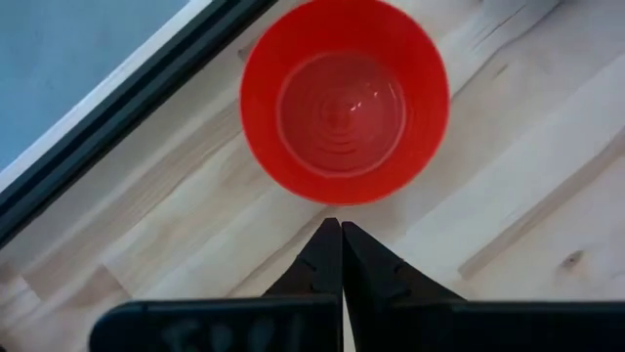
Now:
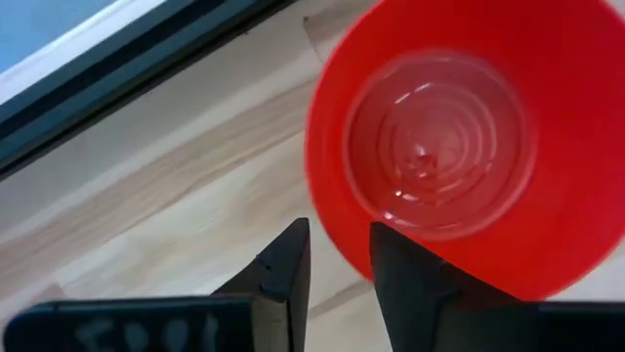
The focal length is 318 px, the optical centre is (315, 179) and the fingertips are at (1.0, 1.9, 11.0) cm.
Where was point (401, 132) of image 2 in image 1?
[318, 107]
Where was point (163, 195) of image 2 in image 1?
[168, 184]
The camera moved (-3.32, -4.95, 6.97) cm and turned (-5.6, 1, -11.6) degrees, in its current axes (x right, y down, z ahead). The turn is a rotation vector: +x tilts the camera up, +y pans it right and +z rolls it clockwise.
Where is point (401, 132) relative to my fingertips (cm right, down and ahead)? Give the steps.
Match in image 1: (318, 107)
Lens distortion: small
Without the rotation = (318, 107) rotated by (5.6, -1, 11.6) degrees = (330, 75)
Shift in x = 330 - 401 = -71 px
Pixels from centre = 330 - 315 = 15 px
Depth = (focal length * move right - pixels from centre * move ahead) / shift = (318 * (-3.32) - 15 * 6.97) / (-71) = (-1055.76 - 104.55) / (-71) = -1160.31 / (-71) = 16.3 cm
Right of the camera = (x - centre x) * depth / focal length = (401 - 315) * 16.3 / 318 = 4.4 cm
Down from the camera = (y - centre y) * depth / focal length = (132 - 179) * 16.3 / 318 = -2.4 cm
From the fingertips = (right, down, depth) - fingertips = (4.4, -2.4, 16.3) - (1.0, 1.9, 11.0) = (3.4, -4.3, 5.3) cm
Between the fingers? no
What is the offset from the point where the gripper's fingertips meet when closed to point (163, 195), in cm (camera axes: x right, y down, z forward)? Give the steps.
Match in image 1: (168, 184)
Lens distortion: small
Without the rotation = (168, 184) rotated by (5.6, -1, 11.6) degrees = (165, 122)
Shift in y = 122 - 195 = -73 px
Pixels from centre = 122 - 179 = -57 px
Depth = (focal length * move down - pixels from centre * move ahead) / shift = (318 * (-4.95) - (-57) * 6.97) / (-73) = (-1574.1 - (-397.29)) / (-73) = -1176.81 / (-73) = 16.1 cm
Right of the camera = (x - centre x) * depth / focal length = (163 - 315) * 16.1 / 318 = -7.7 cm
Down from the camera = (y - centre y) * depth / focal length = (195 - 179) * 16.1 / 318 = 0.8 cm
From the fingertips = (right, down, depth) - fingertips = (-7.7, 0.8, 16.1) - (1.0, 1.9, 11.0) = (-8.7, -1.1, 5.1) cm
Between the fingers? no
